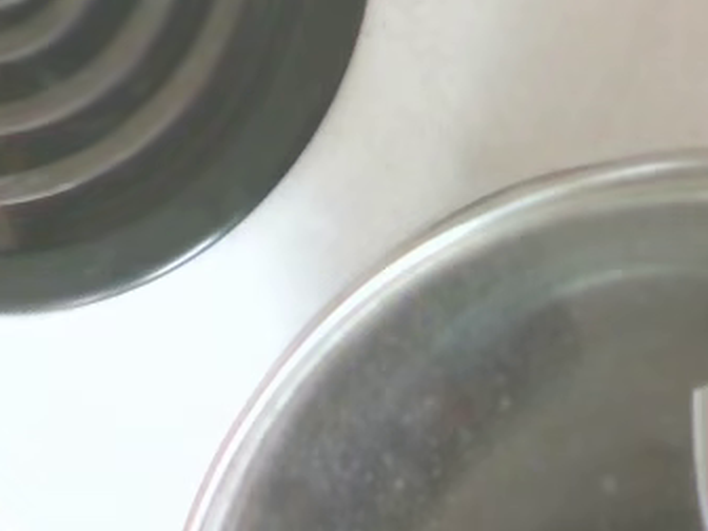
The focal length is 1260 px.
**I'd like the distance from the camera to point 626,57.**
0.305 m

**I'd like the distance from the camera to point 610,20.**
0.306 m

**I'd like the distance from the camera to point 281,329.**
0.322 m

**I'd like the distance from the camera to point 53,403.**
0.340 m

**I'd like the distance from the camera to point 451,11.**
0.313 m

**I'd like the distance from the camera to point 346,266.**
0.317 m

**Would point 55,392 be more than 0.15 m from the camera in this shot? Return a boolean.**
True

**Could you work out the distance between point 451,11 and point 55,392?**
0.142 m

